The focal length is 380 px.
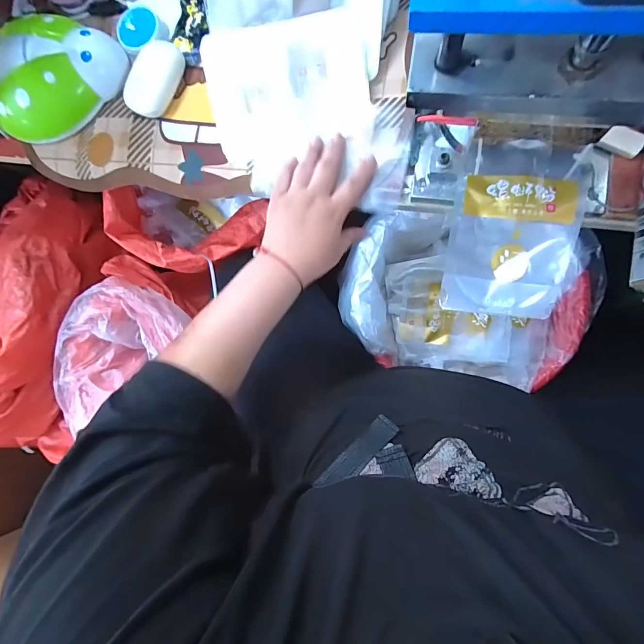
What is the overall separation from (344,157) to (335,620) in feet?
1.373

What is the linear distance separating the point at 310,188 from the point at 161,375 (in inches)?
9.55

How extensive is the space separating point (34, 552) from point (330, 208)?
0.363m

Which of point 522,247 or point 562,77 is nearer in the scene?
point 562,77

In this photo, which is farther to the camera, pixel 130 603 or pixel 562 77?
pixel 562 77

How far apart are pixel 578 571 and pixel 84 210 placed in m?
0.856

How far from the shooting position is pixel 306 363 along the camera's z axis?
2.173ft

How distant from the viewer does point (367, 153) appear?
1.434 feet

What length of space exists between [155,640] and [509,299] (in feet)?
1.197

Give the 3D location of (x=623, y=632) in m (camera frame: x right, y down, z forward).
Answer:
(0.154, 0.159, 0.196)

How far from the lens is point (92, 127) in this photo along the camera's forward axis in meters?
0.503

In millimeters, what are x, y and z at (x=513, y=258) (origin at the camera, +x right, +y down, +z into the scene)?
(180, -60, 360)

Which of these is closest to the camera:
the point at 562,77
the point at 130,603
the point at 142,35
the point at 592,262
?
the point at 130,603

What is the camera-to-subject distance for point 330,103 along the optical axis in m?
0.442

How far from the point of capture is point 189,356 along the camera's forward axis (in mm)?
365

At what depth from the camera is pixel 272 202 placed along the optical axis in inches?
16.88

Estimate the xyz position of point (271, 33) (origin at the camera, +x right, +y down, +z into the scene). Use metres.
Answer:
(-0.056, -0.324, 0.430)

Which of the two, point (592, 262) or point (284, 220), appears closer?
point (284, 220)

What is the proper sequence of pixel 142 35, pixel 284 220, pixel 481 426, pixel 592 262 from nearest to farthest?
pixel 481 426, pixel 284 220, pixel 142 35, pixel 592 262

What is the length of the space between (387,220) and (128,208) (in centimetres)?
42.6

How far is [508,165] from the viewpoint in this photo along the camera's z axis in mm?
373

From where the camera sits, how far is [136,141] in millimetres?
485

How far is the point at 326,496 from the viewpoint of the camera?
275mm
